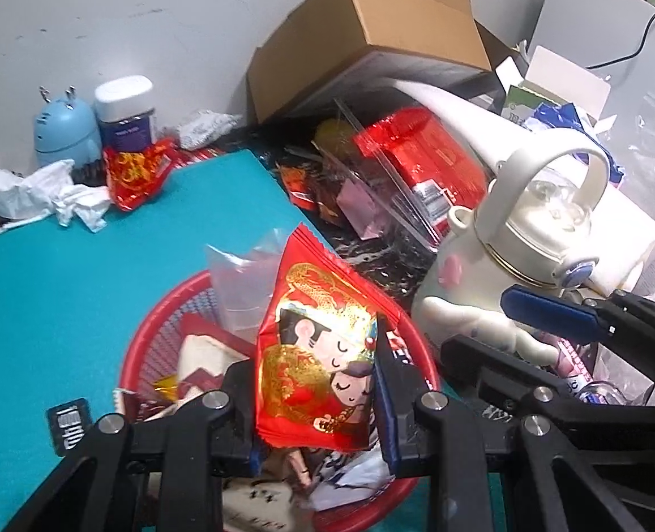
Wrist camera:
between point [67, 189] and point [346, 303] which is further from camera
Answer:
point [67, 189]
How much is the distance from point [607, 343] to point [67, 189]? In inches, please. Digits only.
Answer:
17.1
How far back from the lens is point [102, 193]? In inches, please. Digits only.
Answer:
11.3
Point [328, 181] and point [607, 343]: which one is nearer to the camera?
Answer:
point [607, 343]
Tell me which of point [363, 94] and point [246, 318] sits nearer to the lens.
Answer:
point [246, 318]
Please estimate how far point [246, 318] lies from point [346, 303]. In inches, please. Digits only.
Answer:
3.3
